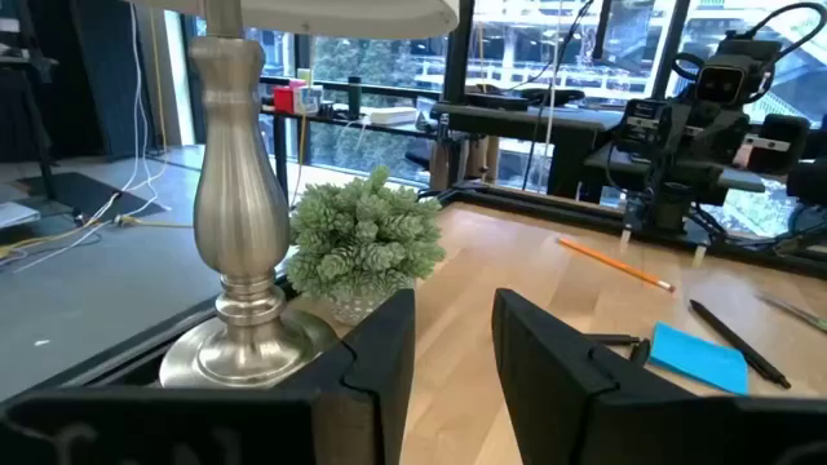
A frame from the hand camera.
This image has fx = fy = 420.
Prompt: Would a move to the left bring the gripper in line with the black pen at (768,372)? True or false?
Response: False

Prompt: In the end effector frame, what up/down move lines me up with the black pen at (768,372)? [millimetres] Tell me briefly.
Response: Nudge it 189 mm down.

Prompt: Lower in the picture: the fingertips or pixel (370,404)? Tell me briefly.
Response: Pixel (370,404) is lower in the picture.

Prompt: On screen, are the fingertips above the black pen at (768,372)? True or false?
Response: True.

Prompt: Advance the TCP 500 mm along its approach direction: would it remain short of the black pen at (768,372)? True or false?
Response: False

